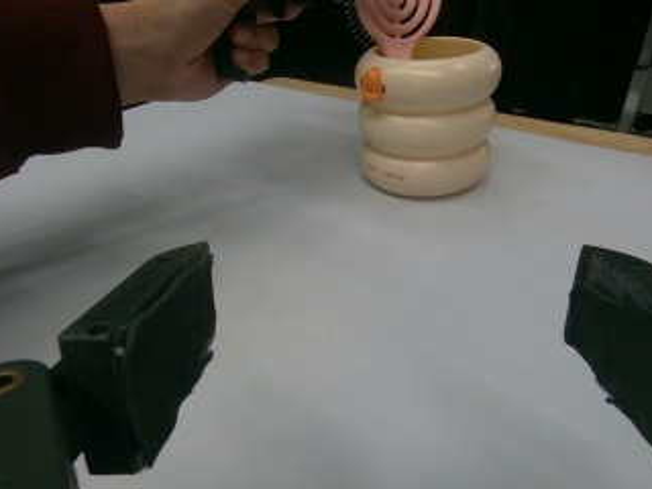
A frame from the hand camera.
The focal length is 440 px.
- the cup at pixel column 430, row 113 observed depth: 11.5 in
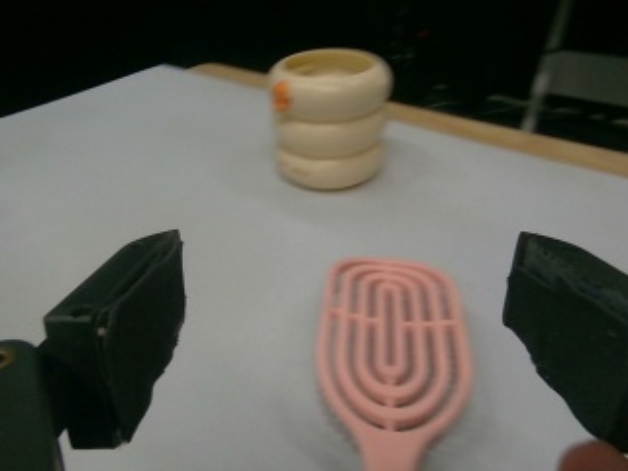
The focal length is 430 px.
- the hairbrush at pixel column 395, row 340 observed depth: 8.5 in
